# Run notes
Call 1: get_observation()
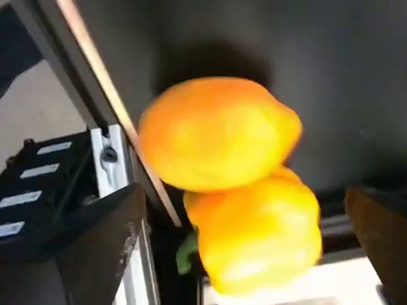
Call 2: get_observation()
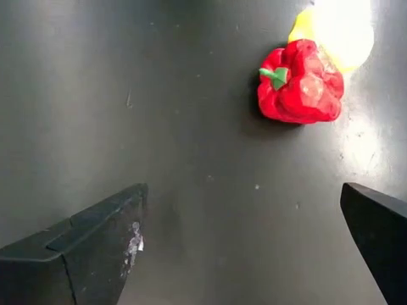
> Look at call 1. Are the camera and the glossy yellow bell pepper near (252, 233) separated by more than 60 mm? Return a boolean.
true
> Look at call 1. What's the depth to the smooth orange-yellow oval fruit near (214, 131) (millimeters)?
125 mm
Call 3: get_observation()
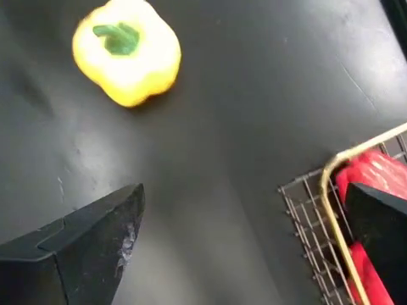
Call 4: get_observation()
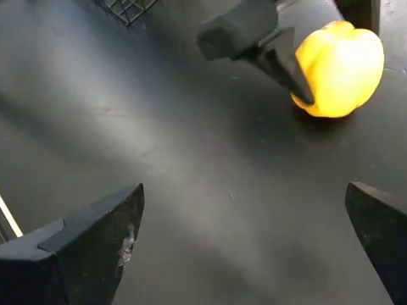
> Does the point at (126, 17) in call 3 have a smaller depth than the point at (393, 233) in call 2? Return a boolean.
false
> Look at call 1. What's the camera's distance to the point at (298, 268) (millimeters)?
154 mm
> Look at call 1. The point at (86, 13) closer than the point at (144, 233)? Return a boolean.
true
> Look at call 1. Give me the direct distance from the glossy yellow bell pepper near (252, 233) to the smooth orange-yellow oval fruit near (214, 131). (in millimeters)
58 mm
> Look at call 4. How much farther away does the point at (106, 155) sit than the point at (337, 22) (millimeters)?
90 mm
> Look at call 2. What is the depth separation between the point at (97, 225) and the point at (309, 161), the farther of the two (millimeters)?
196 mm
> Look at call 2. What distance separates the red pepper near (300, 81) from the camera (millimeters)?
211 mm
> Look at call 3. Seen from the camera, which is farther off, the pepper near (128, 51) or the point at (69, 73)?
the point at (69, 73)
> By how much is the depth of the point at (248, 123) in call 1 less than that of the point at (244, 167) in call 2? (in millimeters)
122 mm
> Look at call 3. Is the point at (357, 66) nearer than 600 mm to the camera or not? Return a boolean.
true
